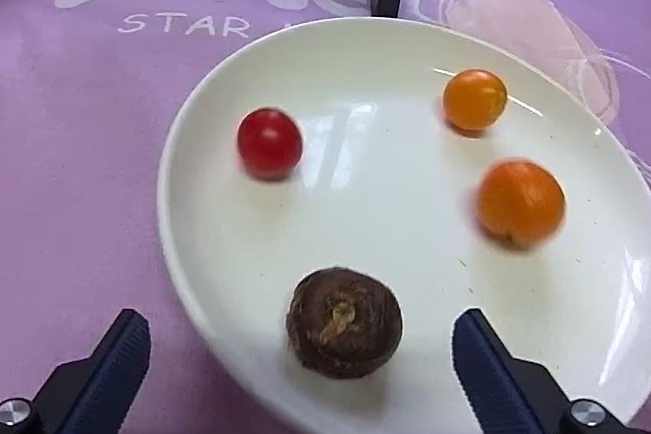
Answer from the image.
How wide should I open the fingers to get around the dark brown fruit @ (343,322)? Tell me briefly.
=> About 4.1 centimetres across.
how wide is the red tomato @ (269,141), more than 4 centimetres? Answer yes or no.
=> No
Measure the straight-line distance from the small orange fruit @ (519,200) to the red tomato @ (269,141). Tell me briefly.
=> Straight line: 11.4 centimetres.
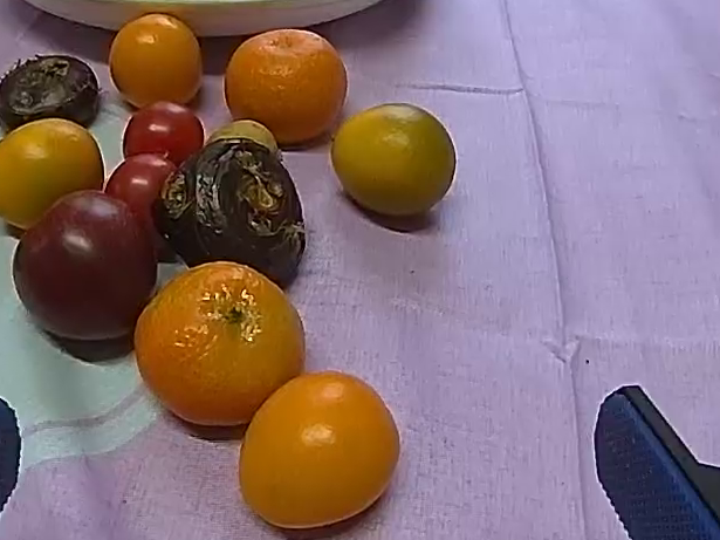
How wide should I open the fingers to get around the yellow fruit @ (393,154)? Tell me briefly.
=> About 3.8 centimetres across.
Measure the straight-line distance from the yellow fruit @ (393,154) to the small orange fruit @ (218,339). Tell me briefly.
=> Straight line: 9.1 centimetres.
